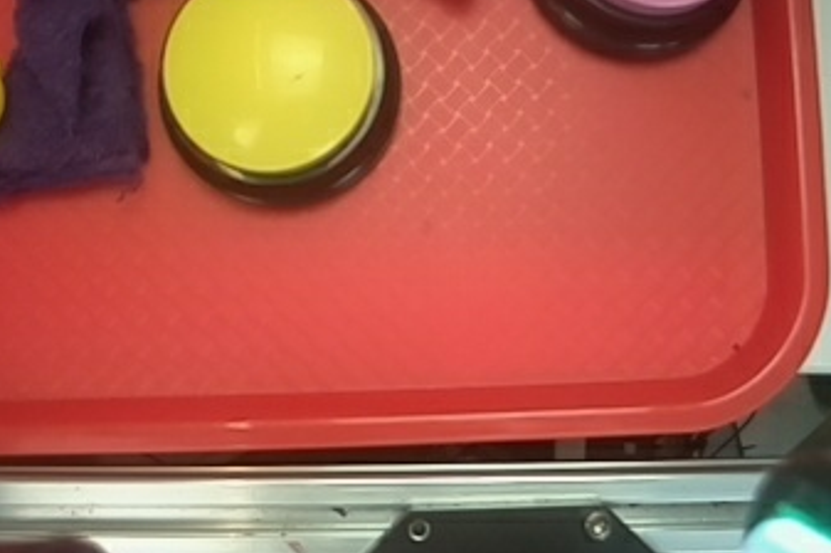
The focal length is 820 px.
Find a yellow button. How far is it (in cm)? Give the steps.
Location: (274, 53)
Edges: (163, 69), (383, 69)
Apparent span = 383 - 163 = 220 px
Physical span: about 7.4 cm
Depth = focal length * physical span / apparent span = 820 * 7.4 / 220 = 27.6 cm
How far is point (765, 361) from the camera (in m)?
0.294
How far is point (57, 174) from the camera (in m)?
0.287
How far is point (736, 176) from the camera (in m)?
0.305
